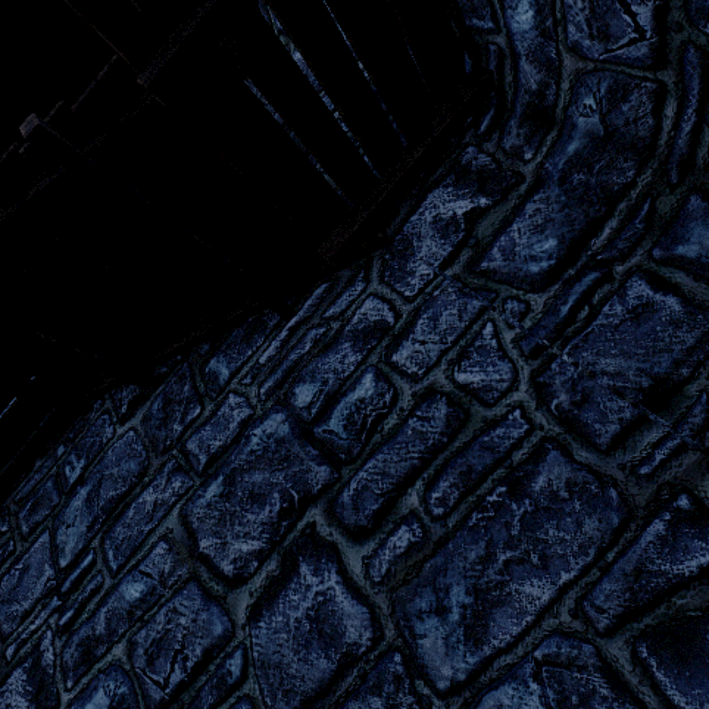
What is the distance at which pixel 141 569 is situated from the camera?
3.37m

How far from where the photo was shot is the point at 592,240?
2.52m

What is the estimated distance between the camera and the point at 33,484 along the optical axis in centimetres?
453

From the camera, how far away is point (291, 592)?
2668mm

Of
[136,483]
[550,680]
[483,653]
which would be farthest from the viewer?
[136,483]

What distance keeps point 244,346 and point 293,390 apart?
69 centimetres

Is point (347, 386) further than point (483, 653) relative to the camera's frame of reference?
Yes

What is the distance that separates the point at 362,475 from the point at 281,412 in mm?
817

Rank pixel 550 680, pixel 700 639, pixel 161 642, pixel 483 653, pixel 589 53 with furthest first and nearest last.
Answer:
pixel 161 642 > pixel 589 53 > pixel 483 653 > pixel 550 680 > pixel 700 639

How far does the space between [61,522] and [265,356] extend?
2.31 metres

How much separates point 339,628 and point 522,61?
3.37 meters

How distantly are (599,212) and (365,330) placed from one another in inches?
61.1

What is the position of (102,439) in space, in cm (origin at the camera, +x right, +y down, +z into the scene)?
(-215, 74, 423)

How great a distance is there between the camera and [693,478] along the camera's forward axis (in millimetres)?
1856

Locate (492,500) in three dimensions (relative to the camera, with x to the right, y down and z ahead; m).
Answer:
(0.69, 0.73, 2.27)

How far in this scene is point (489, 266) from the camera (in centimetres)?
281

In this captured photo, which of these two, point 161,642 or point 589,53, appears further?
point 161,642

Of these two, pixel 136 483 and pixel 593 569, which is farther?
pixel 136 483

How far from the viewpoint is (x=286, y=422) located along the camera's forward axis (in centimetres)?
319

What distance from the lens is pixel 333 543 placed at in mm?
2648

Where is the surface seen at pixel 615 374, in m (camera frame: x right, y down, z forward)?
(1.27, 0.10, 2.18)

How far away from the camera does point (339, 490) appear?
9.07 ft

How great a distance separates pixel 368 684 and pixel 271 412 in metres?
1.72
